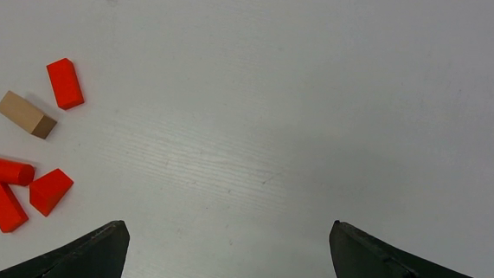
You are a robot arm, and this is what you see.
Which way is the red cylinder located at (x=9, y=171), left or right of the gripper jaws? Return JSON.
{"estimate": "left"}
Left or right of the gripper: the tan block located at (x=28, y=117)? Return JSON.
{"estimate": "left"}
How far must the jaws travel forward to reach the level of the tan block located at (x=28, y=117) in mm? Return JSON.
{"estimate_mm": 193}
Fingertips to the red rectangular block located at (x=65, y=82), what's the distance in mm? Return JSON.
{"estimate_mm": 300}
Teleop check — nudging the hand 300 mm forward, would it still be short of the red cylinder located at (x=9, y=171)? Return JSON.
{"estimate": false}
